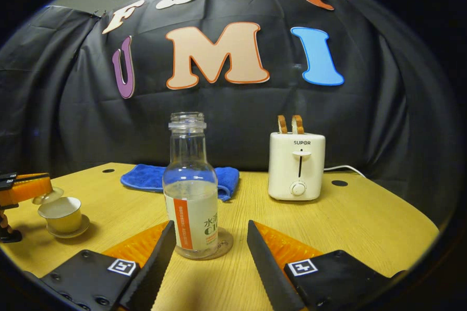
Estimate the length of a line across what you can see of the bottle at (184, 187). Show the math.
Physical span ≈ 5.7 cm
Opposite edges: (163, 192), (217, 181)
Span in the image = sqrt((217 - 163)^2 + (192 - 181)^2) = 55 px
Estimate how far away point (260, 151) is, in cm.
57.1
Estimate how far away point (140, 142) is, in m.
0.71
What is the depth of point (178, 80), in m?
0.58
